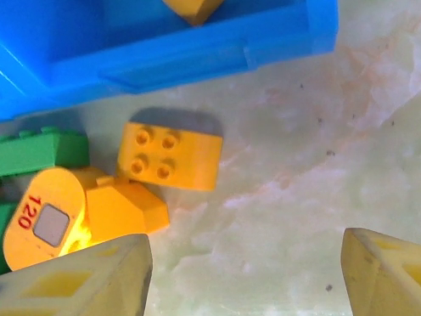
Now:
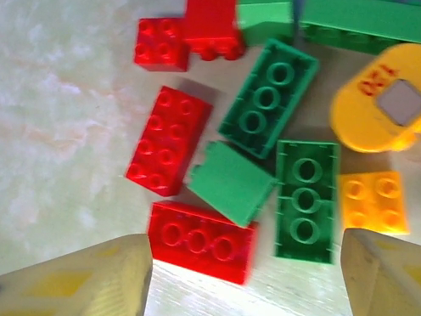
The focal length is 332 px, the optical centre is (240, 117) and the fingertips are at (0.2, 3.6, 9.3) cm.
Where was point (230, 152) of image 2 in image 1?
out of view
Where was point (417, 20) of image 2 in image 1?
[43, 147]
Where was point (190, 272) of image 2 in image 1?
out of view
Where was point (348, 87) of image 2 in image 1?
[11, 226]
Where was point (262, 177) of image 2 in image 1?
out of view
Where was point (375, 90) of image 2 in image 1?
[30, 221]
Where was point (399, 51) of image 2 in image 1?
[39, 179]
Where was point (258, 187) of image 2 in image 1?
out of view
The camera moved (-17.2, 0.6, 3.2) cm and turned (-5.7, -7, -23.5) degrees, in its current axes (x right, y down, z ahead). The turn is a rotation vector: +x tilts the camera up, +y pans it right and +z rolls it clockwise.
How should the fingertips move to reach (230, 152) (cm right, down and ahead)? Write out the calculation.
In image 1: out of view, so can't triangulate
Depth ≈ 18.0 cm
Right of the camera = (x - centre x) · depth / focal length = (230 - 240) · 18.0 / 332 = -0.5 cm
Down from the camera = (y - centre y) · depth / focal length = (152 - 117) · 18.0 / 332 = 1.9 cm
From the fingertips = (right, down, depth) - fingertips = (-0.5, 1.9, 18.0) - (0.2, 3.6, 9.3) = (-0.7, -1.7, 8.7) cm
Between the fingers? no
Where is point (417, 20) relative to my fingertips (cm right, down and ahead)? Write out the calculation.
In image 1: (43, 147)
Lens distortion: small
Corrected for the turn = (43, 147) rotated by (5.7, 7, 23.5) degrees = (103, 45)
Disparity in x = 103 - 417 = -314 px
Pixels from centre = 103 - 240 = -137 px
Depth = (focal length · move right - pixels from centre · move ahead) / disparity = (332 · (-17.2) - (-137) · 3.2) / (-314) = (-5710.4 - (-438.4)) / (-314) = -5272 / (-314) = 16.8 cm
Right of the camera ≈ 9.1 cm
Down from the camera ≈ -5.0 cm
From the fingertips = (right, down, depth) - fingertips = (9.1, -5.0, 16.8) - (0.2, 3.6, 9.3) = (8.9, -8.6, 7.5) cm
Between the fingers? no
